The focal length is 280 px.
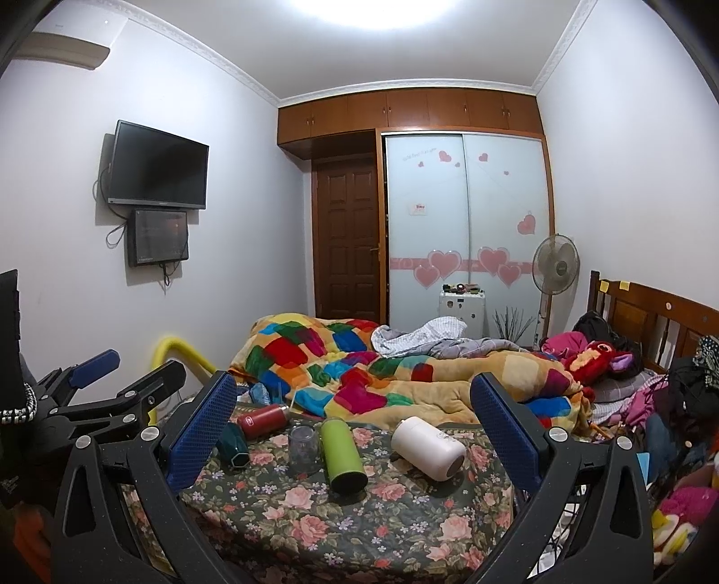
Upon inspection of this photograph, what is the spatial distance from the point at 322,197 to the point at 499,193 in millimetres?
1963

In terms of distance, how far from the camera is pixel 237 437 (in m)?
0.490

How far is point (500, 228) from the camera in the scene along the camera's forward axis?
6.781ft

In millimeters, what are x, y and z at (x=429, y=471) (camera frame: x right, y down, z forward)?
(138, 304, 404)

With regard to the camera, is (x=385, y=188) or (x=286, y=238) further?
(x=286, y=238)

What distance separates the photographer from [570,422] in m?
0.583

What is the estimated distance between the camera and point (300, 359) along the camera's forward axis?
105.6 centimetres

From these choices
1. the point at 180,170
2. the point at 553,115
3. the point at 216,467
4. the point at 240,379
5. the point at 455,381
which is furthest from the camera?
the point at 553,115

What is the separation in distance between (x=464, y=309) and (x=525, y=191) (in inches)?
47.40

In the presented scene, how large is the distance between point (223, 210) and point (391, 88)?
1.845 meters

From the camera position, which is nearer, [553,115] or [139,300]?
[139,300]

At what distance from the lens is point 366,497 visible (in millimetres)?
398

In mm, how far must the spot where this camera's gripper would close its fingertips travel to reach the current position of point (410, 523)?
397

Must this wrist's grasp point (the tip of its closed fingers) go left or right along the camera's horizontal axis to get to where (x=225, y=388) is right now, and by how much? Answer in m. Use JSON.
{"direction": "left", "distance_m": 0.052}

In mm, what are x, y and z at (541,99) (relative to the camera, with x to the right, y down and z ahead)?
(1726, -1785, 1568)

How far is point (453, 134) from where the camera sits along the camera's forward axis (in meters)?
2.025

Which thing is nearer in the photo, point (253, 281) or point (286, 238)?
point (253, 281)

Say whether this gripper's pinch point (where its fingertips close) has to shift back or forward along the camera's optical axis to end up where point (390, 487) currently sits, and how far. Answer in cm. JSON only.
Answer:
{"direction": "forward", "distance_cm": 28.9}

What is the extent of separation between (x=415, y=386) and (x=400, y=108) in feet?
7.651

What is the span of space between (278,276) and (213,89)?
186.0 centimetres

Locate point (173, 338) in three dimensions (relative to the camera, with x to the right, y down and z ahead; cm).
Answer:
(-102.9, 23.9, 136.8)

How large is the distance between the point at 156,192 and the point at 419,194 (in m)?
1.987

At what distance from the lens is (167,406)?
4.253ft

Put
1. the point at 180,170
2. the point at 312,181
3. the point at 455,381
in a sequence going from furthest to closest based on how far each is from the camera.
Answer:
the point at 312,181 > the point at 180,170 > the point at 455,381

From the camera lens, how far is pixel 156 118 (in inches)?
41.69

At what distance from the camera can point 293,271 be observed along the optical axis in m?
2.989

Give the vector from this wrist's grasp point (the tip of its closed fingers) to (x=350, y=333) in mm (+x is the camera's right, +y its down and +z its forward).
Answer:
(-4, 141, 1227)
